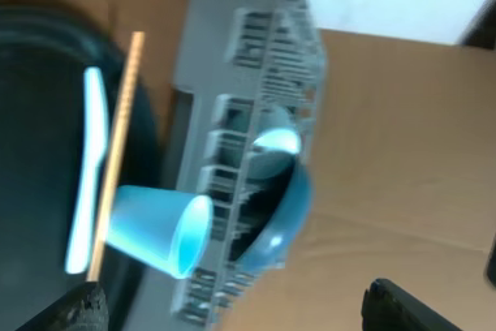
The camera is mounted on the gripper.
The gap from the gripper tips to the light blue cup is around 0.273 m.
